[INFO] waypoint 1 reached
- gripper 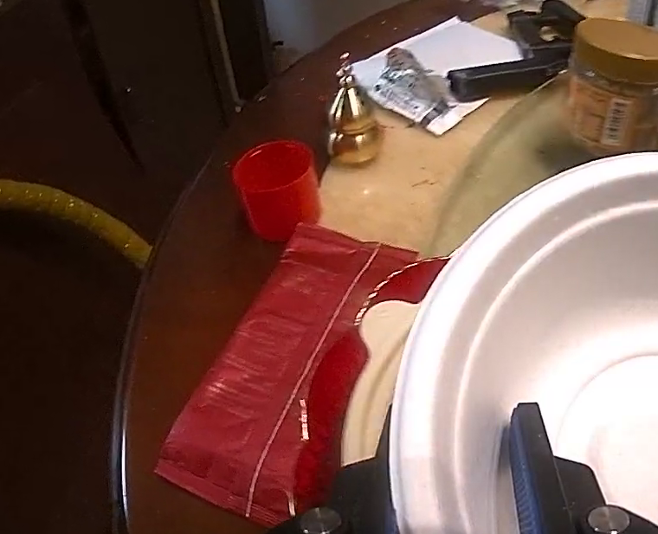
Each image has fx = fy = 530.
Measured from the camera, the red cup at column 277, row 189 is 33 centimetres away.
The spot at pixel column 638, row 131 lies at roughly 29 centimetres from the camera.
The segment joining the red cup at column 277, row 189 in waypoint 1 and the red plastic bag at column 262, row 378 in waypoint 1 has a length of 12 centimetres.
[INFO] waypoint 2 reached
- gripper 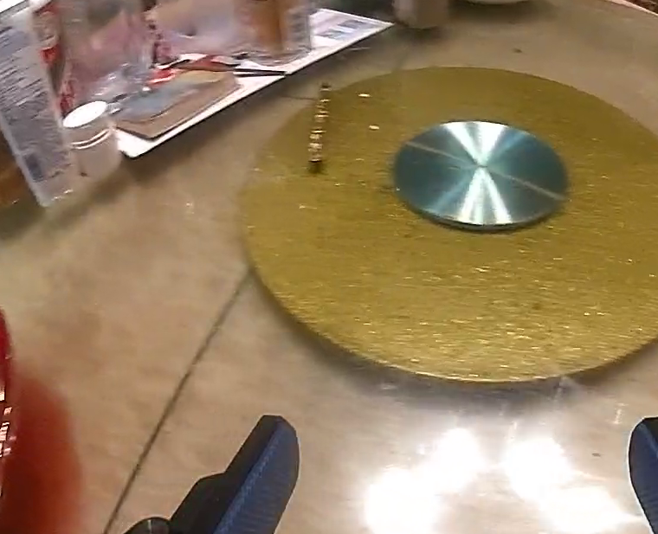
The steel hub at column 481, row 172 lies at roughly 35 centimetres from the camera.
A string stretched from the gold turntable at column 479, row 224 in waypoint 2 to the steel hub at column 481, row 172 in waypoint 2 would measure 5 centimetres.
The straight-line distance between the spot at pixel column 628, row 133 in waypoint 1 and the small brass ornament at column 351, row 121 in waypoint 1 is 19 centimetres.
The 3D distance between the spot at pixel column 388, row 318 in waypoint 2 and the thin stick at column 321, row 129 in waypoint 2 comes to 18 centimetres.
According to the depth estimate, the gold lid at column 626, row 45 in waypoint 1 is 27 centimetres from the camera.
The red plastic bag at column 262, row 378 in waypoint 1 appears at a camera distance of 27 centimetres.
